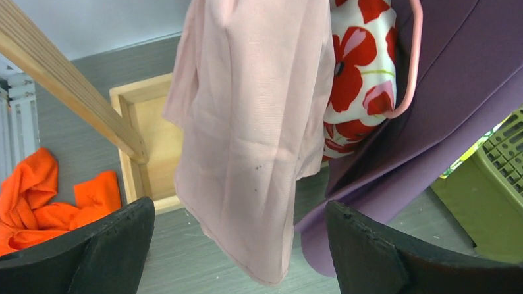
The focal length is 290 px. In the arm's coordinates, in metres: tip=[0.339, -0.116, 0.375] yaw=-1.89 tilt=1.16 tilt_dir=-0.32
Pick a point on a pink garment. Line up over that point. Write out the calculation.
Pink garment: pixel (247, 129)
Where the gripper would land: (238, 191)
Offset right in the picture ≈ 0.005 m
Offset up in the picture ≈ 0.024 m
Picture right, in the arm's axes = (cos(yaw), sin(yaw)) = (cos(-1.89), sin(-1.89)) = (-0.314, -0.949)
Picture up, in the arm's axes = (-sin(yaw), cos(yaw)) = (0.949, -0.314)
Move = offset right · picture right + offset up · picture up = 0.005 · (-0.314, -0.949) + 0.024 · (0.949, -0.314) = (0.021, -0.012) m
Goal = tip + move = (0.339, -0.116) + (0.021, -0.012) = (0.360, -0.128) m
Distance to move = √(0.021² + (-0.012)²) = 0.024 m
Lined up before the move (within 0.02 m)? 0.024 ≥ 0.02, so no
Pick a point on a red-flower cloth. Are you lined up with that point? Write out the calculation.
Red-flower cloth: pixel (356, 70)
Where the gripper would land: (238, 191)
Offset right in the picture ≈ 0.081 m
Offset up in the picture ≈ 0.088 m
Picture right, in the arm's axes = (cos(yaw), sin(yaw)) = (cos(-1.89), sin(-1.89)) = (-0.314, -0.949)
Picture up, in the arm's axes = (-sin(yaw), cos(yaw)) = (0.949, -0.314)
Move = offset right · picture right + offset up · picture up = 0.081 · (-0.314, -0.949) + 0.088 · (0.949, -0.314) = (0.058, -0.105) m
Goal = tip + move = (0.339, -0.116) + (0.058, -0.105) = (0.397, -0.221) m
Distance to move = √(0.058² + (-0.105)²) = 0.120 m
Lined up (within 0.02 m)? 0.120 ≥ 0.02, so no
